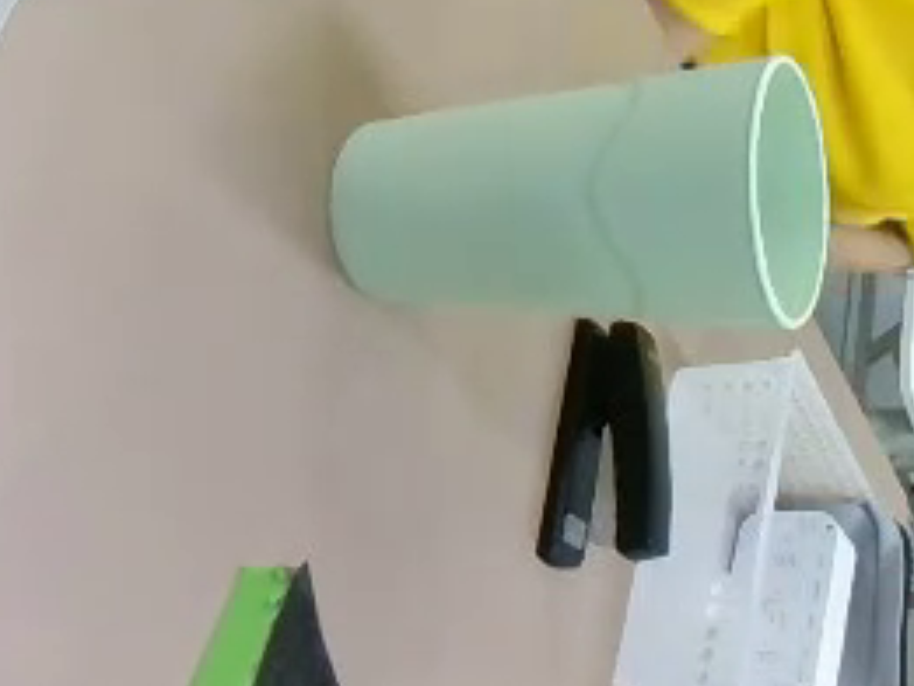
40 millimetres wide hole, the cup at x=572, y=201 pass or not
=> no
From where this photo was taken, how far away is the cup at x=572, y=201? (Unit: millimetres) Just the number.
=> 393
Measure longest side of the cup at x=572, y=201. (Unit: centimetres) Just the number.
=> 17.6
